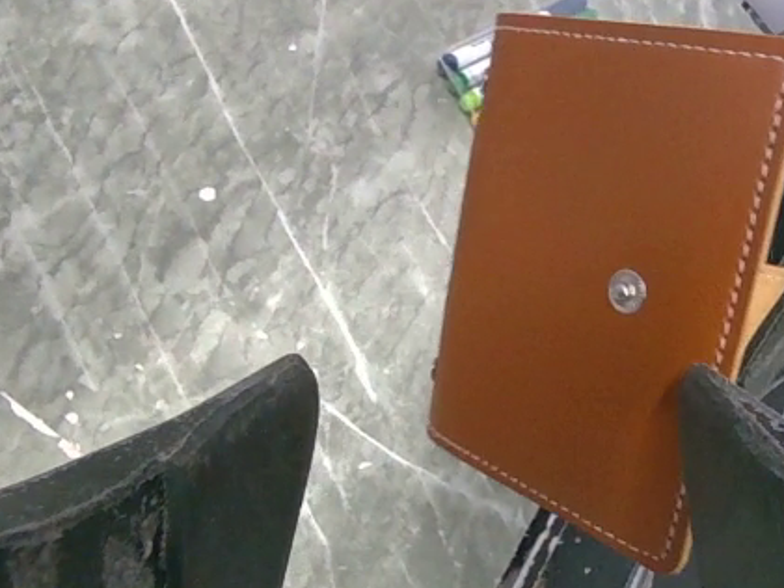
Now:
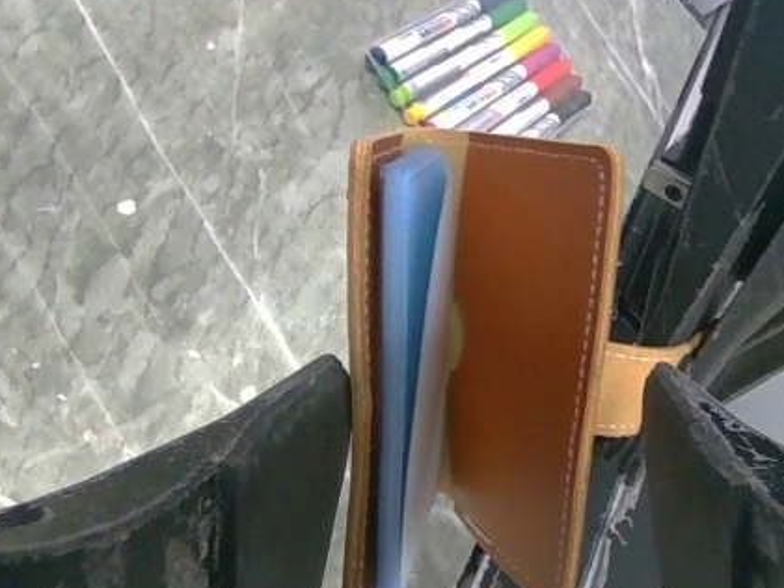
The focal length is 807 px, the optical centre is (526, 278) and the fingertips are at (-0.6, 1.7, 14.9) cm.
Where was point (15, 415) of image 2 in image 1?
[97, 381]
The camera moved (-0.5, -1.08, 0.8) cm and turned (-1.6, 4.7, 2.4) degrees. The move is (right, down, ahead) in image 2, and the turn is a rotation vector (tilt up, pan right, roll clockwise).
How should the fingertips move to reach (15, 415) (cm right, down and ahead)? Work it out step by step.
Match in image 1: (97, 381)
Lens distortion: small
With the camera's turn undone = (97, 381) rotated by (1.6, -4.7, -2.4) degrees = (14, 383)
Disparity in y = 383 - 415 = -32 px
Pixels from centre = 383 - 278 = 105 px
Depth = (focal length * move down - pixels from centre * move ahead) / disparity = (807 * (-1.08) - 105 * 0.8) / (-32) = (-871.56 - 84) / (-32) = -955.56 / (-32) = 29.9 cm
Right of the camera: about -19.2 cm
Down from the camera: about 5.2 cm
From the fingertips = (right, down, depth) - fingertips = (-19.2, 5.2, 29.9) - (-0.6, 1.7, 14.9) = (-18.6, 3.5, 15.0) cm
Between the fingers? no
